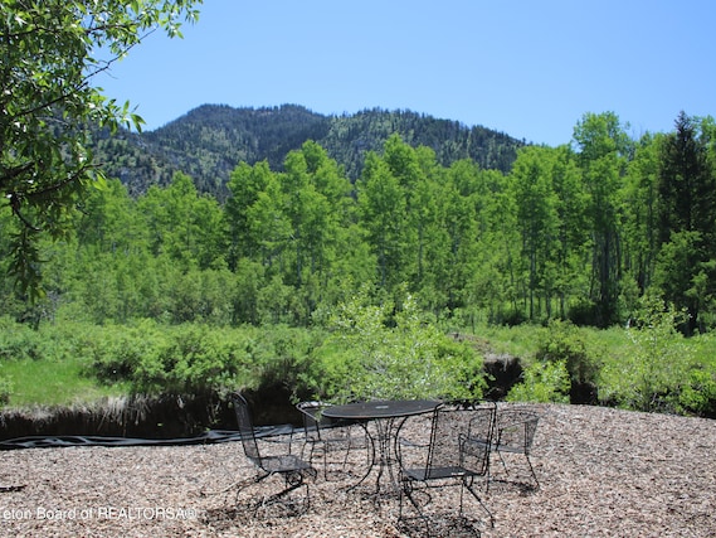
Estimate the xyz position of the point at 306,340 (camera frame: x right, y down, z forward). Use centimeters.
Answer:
(-109, 151, 1265)

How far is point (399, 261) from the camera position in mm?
29870

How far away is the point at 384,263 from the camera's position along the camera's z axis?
29.5m

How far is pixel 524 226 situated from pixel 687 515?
28.2 m

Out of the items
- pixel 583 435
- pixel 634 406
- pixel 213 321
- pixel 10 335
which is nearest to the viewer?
pixel 583 435

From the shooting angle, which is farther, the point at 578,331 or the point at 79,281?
the point at 79,281

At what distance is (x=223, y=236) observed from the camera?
34.1 meters

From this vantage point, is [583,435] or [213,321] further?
[213,321]

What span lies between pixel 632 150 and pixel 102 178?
152 feet

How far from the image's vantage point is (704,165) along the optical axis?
27536mm

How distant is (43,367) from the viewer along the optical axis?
11998 millimetres

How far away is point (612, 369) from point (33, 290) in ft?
33.2

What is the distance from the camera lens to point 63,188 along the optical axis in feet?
9.29

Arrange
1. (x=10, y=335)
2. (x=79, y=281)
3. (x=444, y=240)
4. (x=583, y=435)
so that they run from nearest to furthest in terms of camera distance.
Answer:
(x=583, y=435), (x=10, y=335), (x=79, y=281), (x=444, y=240)

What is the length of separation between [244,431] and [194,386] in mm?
6734

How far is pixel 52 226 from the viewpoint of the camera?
3.05 metres

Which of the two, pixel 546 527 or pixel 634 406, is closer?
pixel 546 527

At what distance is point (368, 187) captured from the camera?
29.2 meters

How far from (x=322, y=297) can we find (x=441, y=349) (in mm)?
13333

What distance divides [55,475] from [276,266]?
22436mm

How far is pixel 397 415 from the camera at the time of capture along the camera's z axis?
5.02 m

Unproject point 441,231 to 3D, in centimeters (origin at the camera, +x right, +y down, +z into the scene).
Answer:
(432, -196, 3130)

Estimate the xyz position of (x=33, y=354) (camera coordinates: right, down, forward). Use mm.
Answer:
(-7201, 1897, 13186)
